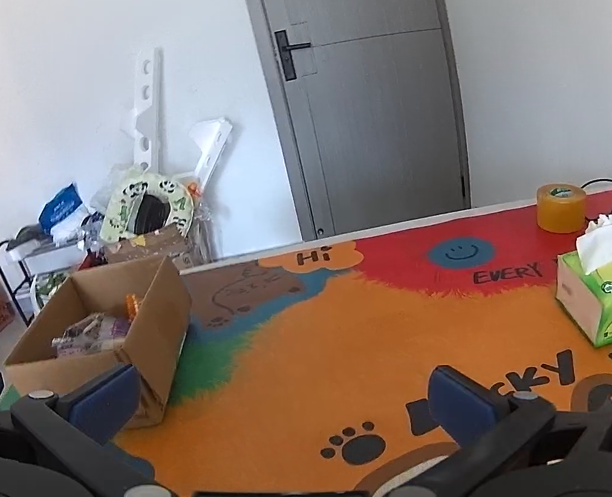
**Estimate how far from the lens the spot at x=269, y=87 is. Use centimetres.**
Somewhere near 189.5 cm.

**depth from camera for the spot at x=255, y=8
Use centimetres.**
Depth: 174.7 cm.

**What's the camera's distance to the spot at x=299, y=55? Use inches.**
Roughly 72.5 in from the viewpoint.

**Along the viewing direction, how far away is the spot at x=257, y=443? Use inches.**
Looks like 14.4 in.

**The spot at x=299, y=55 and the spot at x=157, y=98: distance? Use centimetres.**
Roughly 64.9 cm.

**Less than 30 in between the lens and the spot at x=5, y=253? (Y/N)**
N

